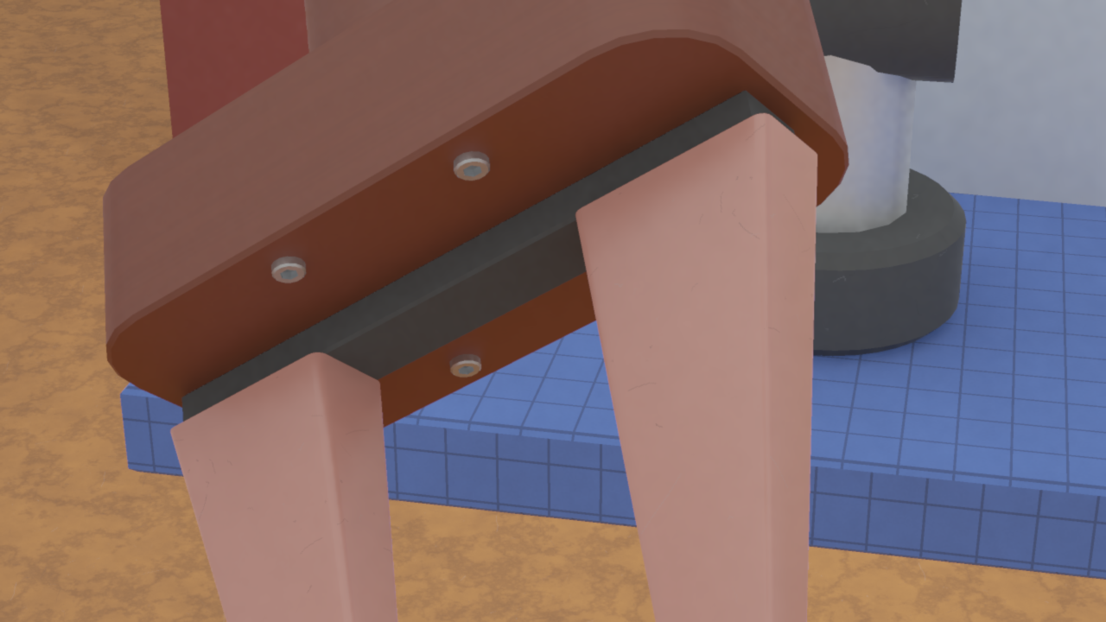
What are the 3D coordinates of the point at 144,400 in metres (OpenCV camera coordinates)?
(-0.123, 0.027, 0.610)

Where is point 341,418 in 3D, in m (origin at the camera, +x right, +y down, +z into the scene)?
(-0.031, 0.016, 0.300)

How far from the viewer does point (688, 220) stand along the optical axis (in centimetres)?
26.9

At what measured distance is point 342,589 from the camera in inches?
11.20

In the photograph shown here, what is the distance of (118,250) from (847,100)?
0.339 m

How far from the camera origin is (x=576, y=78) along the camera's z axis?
0.266 m

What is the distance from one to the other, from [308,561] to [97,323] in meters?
2.388

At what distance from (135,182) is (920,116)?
467mm

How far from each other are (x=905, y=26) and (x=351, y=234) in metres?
0.331

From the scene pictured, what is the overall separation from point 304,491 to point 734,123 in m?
0.083

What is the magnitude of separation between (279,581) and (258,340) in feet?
0.128

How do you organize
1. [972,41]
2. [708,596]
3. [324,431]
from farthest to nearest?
[972,41]
[324,431]
[708,596]

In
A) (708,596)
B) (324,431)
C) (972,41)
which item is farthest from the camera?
(972,41)

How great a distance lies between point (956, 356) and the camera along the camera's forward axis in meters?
0.626

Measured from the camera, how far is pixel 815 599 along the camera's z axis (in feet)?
6.721

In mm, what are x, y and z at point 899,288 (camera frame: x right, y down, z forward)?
(105, -7, 617)

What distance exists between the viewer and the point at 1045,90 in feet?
2.351

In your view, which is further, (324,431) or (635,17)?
(324,431)

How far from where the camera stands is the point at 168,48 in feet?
9.251

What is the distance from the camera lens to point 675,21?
0.262 metres

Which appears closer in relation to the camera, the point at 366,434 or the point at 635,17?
the point at 635,17

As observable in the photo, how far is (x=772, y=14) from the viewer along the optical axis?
0.931 ft
